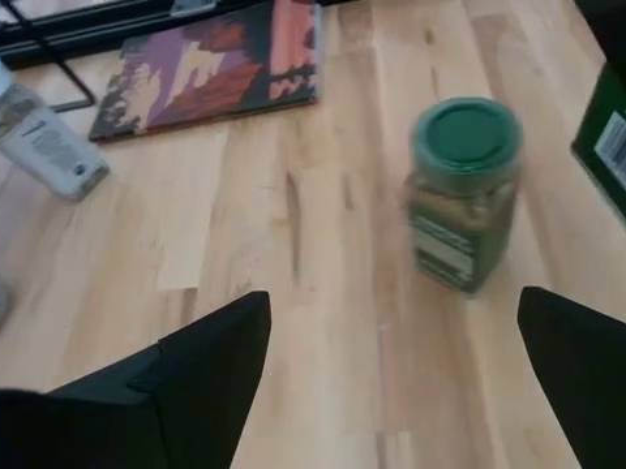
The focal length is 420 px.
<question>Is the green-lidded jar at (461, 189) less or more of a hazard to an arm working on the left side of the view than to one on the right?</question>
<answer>Less.</answer>
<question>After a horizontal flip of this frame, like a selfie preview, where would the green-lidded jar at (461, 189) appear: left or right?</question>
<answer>Left.</answer>
